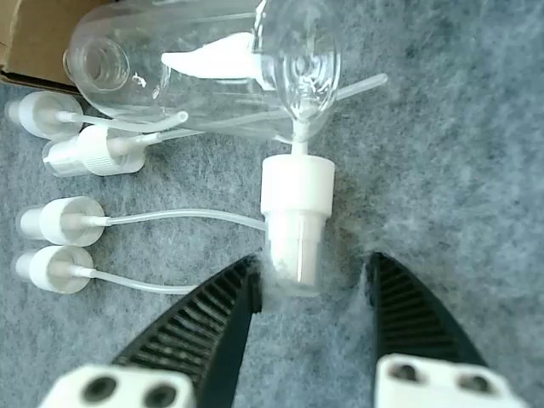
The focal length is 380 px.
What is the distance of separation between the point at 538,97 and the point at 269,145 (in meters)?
0.096

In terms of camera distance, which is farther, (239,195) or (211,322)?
(239,195)

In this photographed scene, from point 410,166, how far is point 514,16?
0.056m

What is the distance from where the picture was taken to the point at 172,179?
190mm

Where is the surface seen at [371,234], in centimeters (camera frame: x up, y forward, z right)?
(-1.2, 14.5, 3.8)

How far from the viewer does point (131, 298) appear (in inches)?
8.08

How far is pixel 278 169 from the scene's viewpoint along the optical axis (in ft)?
0.417

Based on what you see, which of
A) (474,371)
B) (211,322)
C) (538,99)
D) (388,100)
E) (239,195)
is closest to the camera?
(474,371)

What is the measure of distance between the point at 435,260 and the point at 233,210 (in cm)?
8.6

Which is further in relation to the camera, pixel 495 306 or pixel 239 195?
pixel 239 195

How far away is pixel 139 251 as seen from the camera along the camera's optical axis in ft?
0.660

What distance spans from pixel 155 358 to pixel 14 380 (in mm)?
244

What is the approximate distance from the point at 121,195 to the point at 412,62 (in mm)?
154

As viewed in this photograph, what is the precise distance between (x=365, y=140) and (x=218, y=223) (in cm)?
7.6

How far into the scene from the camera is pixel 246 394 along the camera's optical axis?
0.170 metres

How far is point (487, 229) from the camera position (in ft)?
0.421

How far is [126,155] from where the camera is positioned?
0.188 m

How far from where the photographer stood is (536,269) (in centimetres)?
12.3

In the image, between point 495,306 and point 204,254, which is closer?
point 495,306

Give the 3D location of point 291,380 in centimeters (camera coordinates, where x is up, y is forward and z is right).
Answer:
(-7.3, 16.0, 0.9)

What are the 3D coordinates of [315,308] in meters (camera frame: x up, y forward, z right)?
(-0.042, 0.154, 0.018)

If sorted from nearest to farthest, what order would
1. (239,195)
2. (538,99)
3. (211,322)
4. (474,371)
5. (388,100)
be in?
1. (474,371)
2. (211,322)
3. (538,99)
4. (388,100)
5. (239,195)

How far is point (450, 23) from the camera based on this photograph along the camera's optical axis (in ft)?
0.429
